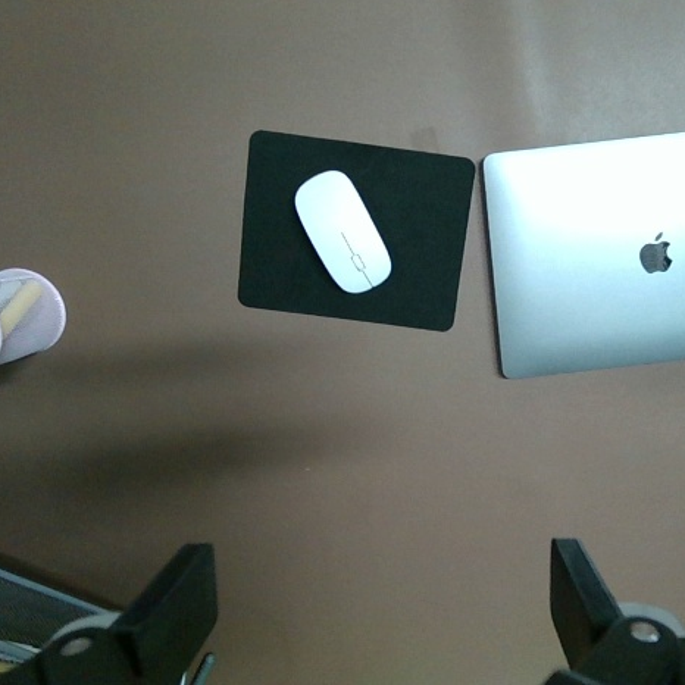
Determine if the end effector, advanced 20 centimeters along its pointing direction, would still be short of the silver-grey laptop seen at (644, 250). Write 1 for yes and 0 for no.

1

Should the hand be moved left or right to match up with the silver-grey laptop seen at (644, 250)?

Right

